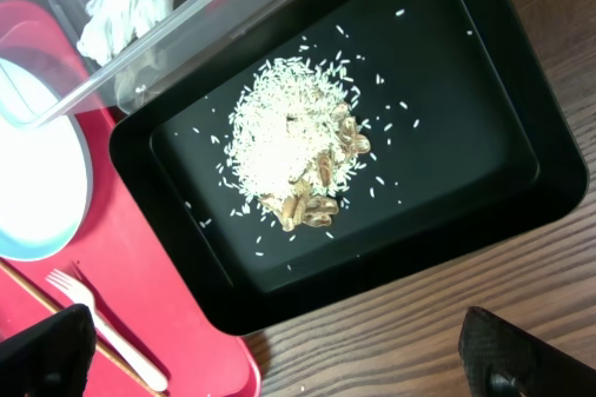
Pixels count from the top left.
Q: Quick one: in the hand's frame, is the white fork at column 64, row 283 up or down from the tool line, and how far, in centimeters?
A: down by 17.3
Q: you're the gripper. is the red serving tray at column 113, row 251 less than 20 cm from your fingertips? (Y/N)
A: N
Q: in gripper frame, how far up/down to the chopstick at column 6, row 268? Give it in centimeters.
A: down by 17.1
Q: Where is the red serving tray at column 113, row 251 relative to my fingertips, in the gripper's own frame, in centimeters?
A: left by 15.3, then down by 13.3, then forward by 22.4
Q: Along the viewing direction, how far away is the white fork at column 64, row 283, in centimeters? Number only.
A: 37.3
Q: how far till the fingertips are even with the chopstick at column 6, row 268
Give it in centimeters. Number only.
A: 24.7
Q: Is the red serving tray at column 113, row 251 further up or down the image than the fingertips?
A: up
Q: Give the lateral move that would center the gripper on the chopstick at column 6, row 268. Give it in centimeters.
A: left by 28.2
